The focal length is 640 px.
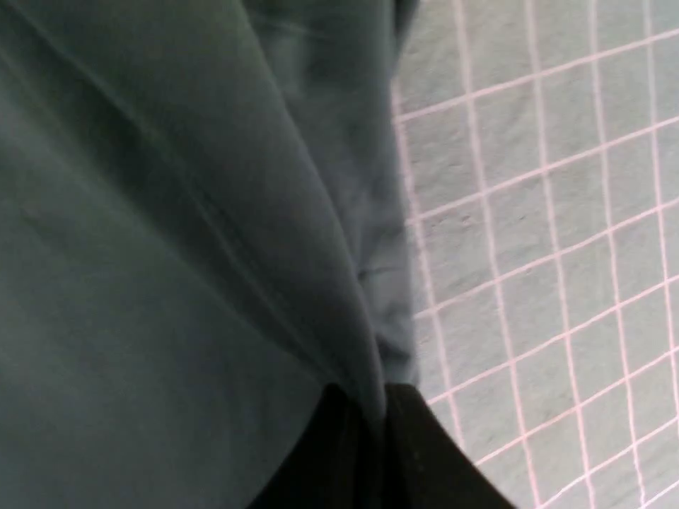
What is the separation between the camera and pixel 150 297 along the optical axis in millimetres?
251

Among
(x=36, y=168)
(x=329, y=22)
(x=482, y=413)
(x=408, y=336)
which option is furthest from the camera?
(x=482, y=413)

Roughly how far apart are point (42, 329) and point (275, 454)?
10.7 cm

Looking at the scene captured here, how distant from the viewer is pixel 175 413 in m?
0.263

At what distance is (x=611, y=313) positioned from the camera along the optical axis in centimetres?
38.2

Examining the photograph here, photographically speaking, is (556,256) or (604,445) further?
(604,445)

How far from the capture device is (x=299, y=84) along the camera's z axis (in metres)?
0.267

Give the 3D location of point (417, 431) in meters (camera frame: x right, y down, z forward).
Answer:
(0.012, 0.026, 0.095)

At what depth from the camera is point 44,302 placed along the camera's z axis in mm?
239

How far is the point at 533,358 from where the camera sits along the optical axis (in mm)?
361

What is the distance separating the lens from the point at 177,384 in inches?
10.29

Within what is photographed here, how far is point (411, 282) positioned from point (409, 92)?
9.1 cm

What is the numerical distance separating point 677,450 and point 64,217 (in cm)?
40.9

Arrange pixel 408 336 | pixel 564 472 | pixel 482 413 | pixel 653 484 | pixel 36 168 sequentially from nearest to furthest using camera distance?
pixel 36 168 → pixel 408 336 → pixel 482 413 → pixel 564 472 → pixel 653 484

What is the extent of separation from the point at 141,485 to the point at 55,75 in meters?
0.162

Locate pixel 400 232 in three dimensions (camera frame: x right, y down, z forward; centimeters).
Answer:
(2.9, -1.0, 30.7)

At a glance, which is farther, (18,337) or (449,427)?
(449,427)

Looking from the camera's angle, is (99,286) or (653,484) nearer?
(99,286)

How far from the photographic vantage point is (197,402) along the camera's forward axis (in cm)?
26.5

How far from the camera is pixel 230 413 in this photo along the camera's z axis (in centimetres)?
26.9

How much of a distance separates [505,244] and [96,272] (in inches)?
8.00

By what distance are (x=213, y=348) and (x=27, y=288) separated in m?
0.072

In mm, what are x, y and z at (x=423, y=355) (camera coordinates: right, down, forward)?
(43, 52, 327)
